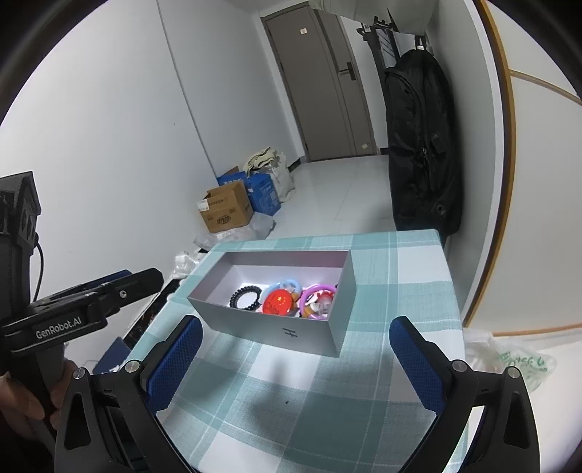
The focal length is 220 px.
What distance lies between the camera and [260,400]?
0.599 ft

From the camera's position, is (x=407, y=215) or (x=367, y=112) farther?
(x=367, y=112)

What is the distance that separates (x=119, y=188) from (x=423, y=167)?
1190mm

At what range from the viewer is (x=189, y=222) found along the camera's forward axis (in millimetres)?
1219

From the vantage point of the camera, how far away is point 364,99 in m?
1.848

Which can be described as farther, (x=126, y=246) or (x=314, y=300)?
(x=126, y=246)

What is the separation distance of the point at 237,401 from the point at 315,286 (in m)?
0.158

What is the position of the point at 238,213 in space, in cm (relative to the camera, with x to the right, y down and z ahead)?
(-32.7, -21.6, 119.9)

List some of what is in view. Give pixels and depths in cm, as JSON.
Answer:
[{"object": "grey box", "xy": [291, 333], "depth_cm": 20.1}]

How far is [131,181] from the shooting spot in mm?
852

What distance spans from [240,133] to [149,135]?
2.750 feet

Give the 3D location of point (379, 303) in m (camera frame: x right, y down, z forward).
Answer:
(0.095, 0.059, 0.243)

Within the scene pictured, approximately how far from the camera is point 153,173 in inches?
37.97

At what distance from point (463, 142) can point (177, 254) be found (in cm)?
132.4

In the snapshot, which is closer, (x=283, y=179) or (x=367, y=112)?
(x=283, y=179)

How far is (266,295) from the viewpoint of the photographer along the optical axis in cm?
28.7

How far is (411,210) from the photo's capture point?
437mm

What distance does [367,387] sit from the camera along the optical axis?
0.550ft
